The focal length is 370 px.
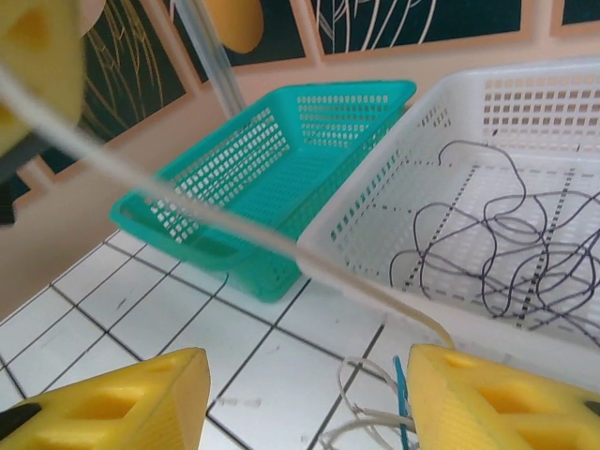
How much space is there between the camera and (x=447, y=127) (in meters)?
0.442

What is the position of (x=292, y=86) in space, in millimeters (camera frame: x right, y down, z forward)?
(-12, -228, 591)

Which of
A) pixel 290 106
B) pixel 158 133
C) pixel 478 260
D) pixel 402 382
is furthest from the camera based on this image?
pixel 158 133

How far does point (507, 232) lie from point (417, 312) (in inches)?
8.23

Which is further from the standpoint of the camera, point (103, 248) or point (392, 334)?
point (103, 248)

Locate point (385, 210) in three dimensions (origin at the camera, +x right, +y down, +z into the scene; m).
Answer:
(0.085, -0.018, 0.366)

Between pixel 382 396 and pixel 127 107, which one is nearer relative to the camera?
pixel 382 396

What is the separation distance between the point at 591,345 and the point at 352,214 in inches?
7.88

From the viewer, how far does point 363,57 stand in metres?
0.609

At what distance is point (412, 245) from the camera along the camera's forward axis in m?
0.385

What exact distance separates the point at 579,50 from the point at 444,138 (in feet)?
0.629

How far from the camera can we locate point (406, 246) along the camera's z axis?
384mm

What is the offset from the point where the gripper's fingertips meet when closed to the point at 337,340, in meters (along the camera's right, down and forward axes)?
(0.032, 0.068, 0.245)

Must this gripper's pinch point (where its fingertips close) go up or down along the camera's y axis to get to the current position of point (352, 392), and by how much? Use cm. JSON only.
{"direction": "down", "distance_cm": 9.7}

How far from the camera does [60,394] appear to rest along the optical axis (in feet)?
0.223

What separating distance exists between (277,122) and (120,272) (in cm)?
33.6

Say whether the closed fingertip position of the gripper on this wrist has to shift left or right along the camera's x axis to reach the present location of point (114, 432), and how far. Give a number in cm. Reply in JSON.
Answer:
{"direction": "left", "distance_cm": 3.1}

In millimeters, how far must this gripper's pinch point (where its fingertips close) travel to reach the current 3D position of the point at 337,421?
224

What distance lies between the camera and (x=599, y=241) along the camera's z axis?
1.066ft

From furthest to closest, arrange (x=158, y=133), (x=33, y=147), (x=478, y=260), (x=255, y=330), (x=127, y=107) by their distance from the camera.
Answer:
(x=158, y=133) > (x=127, y=107) > (x=255, y=330) > (x=478, y=260) > (x=33, y=147)

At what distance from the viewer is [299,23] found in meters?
0.641

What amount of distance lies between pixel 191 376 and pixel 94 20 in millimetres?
754

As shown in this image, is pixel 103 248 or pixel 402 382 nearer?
pixel 402 382

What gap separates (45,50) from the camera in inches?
1.76

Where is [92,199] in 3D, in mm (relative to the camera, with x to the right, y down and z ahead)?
(-380, -54, 675)

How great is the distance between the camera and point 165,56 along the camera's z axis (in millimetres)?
735

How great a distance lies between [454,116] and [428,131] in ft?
0.193
